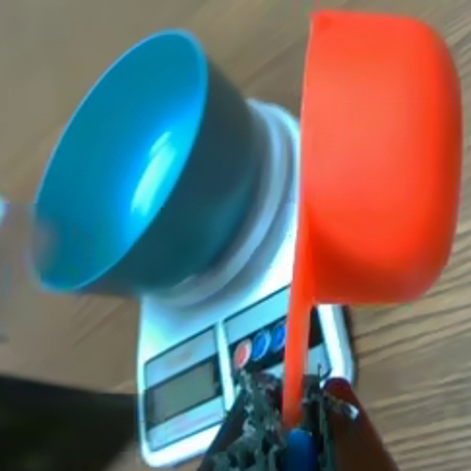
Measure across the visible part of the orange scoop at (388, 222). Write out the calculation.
True size ~ 2.5 cm
Edge pixels: (300, 217), (454, 227)
Size in pixels = sqrt((454 - 300)**2 + (227 - 217)**2) = 154 px
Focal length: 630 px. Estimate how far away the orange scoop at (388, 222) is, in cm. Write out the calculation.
Depth = focal length * true size / size in pixels = 630 * 2.5 / 154 = 10.2 cm
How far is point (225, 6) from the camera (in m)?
0.591
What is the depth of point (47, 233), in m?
0.402
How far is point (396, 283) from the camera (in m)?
0.099
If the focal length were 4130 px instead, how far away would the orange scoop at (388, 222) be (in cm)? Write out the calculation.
Depth = focal length * true size / size in pixels = 4130 * 2.5 / 154 = 67.0 cm
